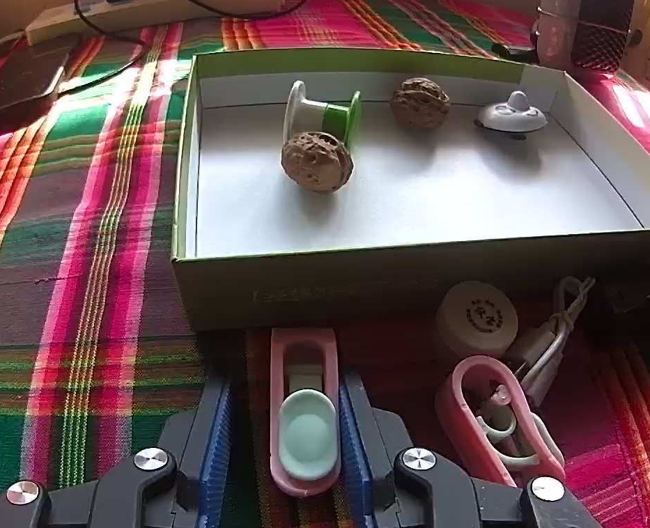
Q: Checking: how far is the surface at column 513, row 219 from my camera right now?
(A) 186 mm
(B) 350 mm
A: A
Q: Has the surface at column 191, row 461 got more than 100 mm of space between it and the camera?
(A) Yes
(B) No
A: B
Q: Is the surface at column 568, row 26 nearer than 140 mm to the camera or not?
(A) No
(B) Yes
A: A
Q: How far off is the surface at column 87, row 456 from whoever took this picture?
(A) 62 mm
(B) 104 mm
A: B
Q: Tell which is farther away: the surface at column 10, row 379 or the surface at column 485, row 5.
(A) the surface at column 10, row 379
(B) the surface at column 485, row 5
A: B
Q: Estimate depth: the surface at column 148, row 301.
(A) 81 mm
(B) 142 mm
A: B
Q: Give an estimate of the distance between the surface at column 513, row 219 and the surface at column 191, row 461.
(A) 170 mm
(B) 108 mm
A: A
